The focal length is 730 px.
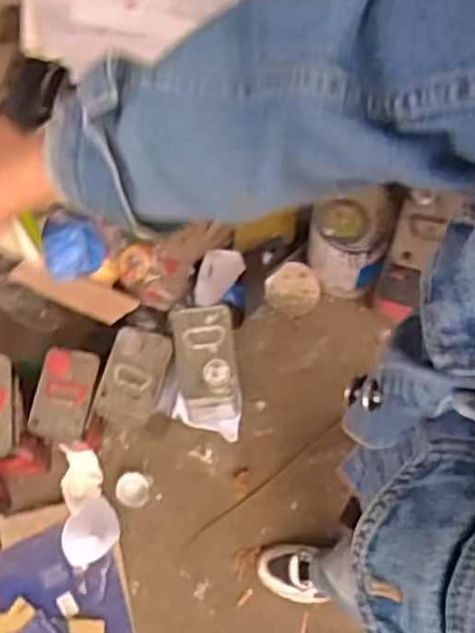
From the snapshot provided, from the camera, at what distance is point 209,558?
140.2 centimetres

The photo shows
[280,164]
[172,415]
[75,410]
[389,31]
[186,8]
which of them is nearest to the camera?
[389,31]

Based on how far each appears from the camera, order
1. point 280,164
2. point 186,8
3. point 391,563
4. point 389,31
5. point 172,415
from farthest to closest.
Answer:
point 172,415
point 186,8
point 280,164
point 389,31
point 391,563

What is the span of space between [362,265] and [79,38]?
0.661 m

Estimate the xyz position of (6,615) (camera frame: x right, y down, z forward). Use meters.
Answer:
(-0.436, 0.567, 1.328)

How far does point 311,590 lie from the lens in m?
1.331

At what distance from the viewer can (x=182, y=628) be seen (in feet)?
4.420

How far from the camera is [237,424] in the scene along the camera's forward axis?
1.473m

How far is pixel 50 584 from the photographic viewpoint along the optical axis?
1.357 metres

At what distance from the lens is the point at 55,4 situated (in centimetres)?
105.1

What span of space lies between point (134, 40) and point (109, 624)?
3.368 ft

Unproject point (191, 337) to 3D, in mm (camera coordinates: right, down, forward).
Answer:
(-82, 39, 1286)

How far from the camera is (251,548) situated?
55.39 inches

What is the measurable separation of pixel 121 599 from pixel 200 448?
32.8 centimetres

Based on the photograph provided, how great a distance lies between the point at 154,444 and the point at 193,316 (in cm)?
33.8

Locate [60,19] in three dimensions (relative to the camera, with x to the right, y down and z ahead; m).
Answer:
(-0.252, -0.419, 1.058)

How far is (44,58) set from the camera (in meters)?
1.080

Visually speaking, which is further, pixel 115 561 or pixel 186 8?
pixel 115 561

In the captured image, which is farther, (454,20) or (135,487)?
(135,487)

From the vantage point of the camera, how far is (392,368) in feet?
1.072

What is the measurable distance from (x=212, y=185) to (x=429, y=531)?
230 mm

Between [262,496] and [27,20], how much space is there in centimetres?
93.2

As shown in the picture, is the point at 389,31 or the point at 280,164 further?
the point at 280,164
